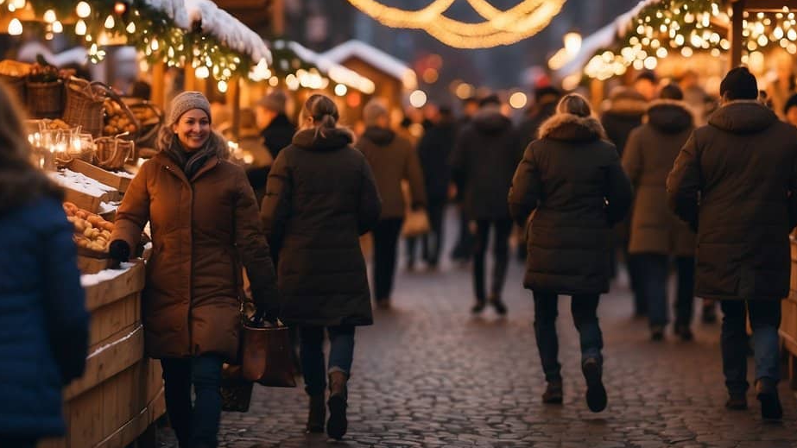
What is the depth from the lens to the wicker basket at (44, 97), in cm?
1175.0
